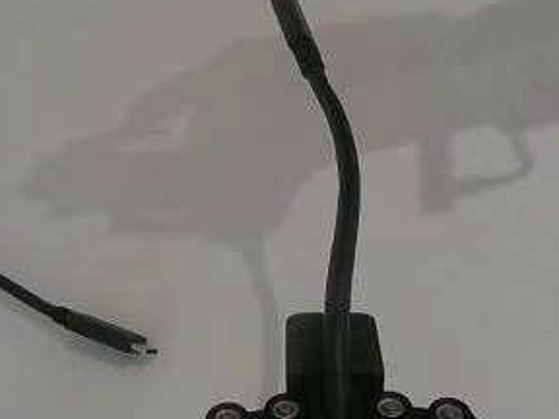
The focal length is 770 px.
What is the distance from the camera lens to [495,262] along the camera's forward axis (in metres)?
0.251

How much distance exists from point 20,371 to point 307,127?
5.61 inches

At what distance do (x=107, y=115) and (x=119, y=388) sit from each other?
133mm

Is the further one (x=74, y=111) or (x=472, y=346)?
(x=74, y=111)

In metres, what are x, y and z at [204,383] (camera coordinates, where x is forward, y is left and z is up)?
(0.248, 0.024, -0.057)

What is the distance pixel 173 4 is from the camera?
1.252 ft

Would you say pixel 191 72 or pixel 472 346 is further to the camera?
pixel 191 72

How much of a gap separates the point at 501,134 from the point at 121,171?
15.0 centimetres

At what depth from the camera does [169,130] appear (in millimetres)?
323

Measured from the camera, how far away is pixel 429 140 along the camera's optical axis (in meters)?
0.288

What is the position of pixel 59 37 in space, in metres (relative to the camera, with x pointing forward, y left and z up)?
(0.382, 0.108, 0.084)

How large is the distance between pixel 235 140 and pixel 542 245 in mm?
128

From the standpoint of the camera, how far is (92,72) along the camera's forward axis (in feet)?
1.176

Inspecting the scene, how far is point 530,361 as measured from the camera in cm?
22.8

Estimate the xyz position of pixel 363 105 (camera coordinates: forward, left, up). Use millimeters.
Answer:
(305, -34, 41)

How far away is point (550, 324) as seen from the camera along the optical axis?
0.235 m

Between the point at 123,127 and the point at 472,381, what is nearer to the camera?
the point at 472,381

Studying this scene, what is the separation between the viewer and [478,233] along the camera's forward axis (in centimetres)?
25.9

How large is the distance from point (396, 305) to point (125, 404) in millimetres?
95

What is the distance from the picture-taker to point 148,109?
334 millimetres

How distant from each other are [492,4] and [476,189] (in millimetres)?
101
